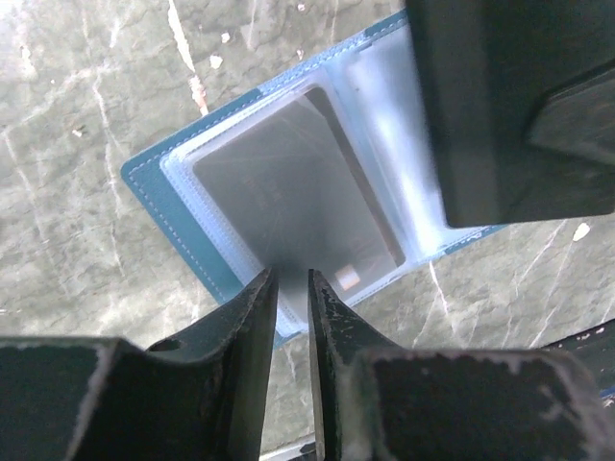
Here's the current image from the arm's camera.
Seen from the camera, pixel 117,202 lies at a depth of 14.2 cm.
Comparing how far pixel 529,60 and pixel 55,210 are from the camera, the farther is pixel 55,210.
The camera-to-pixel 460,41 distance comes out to 10.0 cm.
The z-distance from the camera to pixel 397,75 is 13.9 cm.
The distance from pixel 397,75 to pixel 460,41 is 4.0 cm.
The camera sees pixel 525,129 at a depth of 11.0 cm.
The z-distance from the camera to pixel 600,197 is 11.5 cm.
